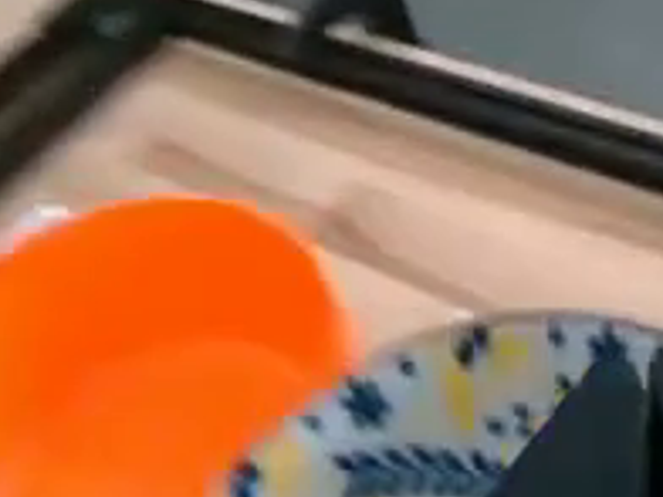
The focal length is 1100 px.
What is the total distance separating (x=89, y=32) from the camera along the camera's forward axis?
0.724 metres

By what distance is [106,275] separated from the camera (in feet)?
0.986

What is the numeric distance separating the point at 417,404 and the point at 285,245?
9.5cm

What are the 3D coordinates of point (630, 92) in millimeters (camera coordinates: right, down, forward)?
(486, -253, 1727)

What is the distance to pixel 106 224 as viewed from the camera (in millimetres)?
296

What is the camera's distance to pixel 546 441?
0.273ft

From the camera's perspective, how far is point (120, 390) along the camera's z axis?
0.302 metres

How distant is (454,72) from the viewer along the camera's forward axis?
1.938ft

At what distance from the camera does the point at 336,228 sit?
0.556 metres

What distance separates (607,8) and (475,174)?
1.448 m

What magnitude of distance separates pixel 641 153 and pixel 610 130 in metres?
0.022

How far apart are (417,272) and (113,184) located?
0.648 feet

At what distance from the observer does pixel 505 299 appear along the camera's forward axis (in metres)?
0.493

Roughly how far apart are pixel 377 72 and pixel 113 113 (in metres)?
0.165

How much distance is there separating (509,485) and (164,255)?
0.228 metres

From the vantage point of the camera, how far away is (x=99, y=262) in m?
0.300

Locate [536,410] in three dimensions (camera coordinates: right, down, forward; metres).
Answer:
(0.035, 0.027, 0.182)

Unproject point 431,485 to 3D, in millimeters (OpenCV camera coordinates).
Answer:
(17, 40, 187)

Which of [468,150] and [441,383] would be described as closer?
[441,383]
